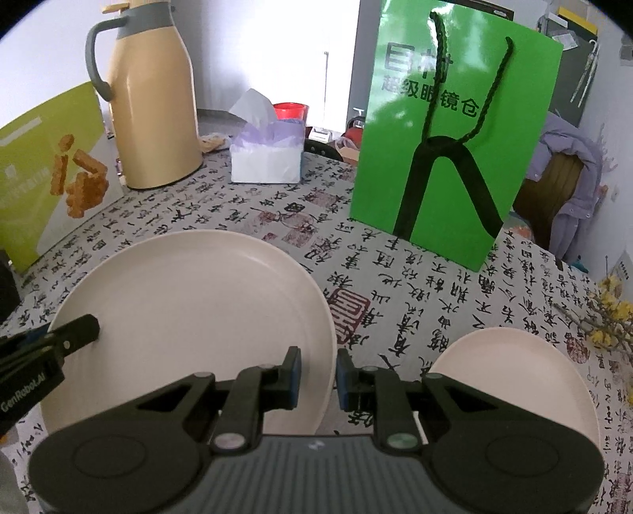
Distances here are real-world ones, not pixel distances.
What's the length of the vector from the point at (91,250) to the point at (90,223)?
Around 0.08 metres
How far does the point at (264,63) lie from the point of view of this shot?
Around 2.28 metres
The point at (347,91): more than 4 metres from the lens or not?
Nope
I wonder if the point at (203,375) is further away from the camera than the point at (482,63).
Nope
